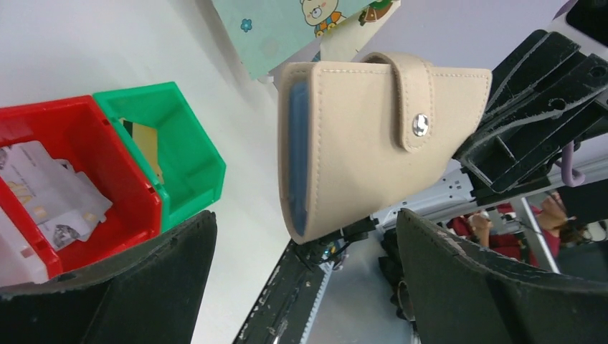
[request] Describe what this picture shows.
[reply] A beige case with a snap-fastened strap is near the dark gripper fingers, above a white surface with a red bin and a green bin holding a few items, while cables and other clutter appear in the background.
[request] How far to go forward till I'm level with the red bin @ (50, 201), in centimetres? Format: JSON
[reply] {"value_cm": 10.4}
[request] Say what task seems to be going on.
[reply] The gripper seems to be handling a beige case, perhaps to sort it into a bin.
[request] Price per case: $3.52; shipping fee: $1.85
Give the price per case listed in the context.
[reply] $3.52
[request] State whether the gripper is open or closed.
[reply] Open, at least partly
